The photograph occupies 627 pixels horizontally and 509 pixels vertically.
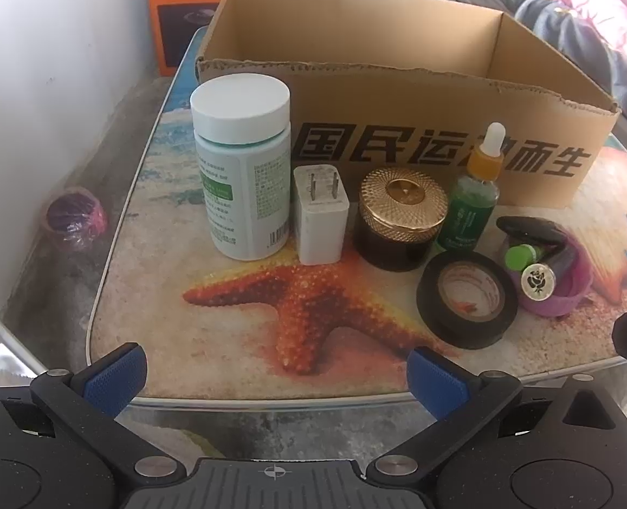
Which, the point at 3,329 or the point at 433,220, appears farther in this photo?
the point at 3,329

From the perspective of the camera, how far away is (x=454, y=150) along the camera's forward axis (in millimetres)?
254

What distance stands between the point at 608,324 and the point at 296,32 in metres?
0.383

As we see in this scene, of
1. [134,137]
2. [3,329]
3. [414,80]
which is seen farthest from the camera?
[134,137]

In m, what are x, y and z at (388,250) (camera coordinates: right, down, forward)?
(0.045, -0.002, 0.240)

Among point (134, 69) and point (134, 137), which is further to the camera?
point (134, 69)

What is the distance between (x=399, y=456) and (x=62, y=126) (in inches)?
44.16

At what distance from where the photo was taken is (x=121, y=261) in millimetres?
244

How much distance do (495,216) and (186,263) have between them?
0.748ft

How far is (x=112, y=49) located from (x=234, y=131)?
4.078ft

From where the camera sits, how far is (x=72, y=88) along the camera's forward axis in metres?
0.903

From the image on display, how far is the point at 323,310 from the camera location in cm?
23.1

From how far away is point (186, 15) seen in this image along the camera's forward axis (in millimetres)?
1160

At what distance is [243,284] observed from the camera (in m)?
0.239

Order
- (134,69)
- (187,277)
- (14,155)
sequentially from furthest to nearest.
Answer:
(134,69), (14,155), (187,277)

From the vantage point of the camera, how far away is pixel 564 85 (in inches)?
11.11

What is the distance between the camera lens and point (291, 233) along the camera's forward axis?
26.6cm

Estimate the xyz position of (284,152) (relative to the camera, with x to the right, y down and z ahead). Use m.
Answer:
(-0.015, -0.052, 0.204)

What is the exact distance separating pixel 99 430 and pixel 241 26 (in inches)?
15.65

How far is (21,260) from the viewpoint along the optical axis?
2.517ft

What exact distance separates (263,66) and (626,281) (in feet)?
1.034

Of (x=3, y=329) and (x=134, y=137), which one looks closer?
(x=3, y=329)

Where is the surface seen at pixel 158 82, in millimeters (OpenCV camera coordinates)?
(-563, -644, 1333)
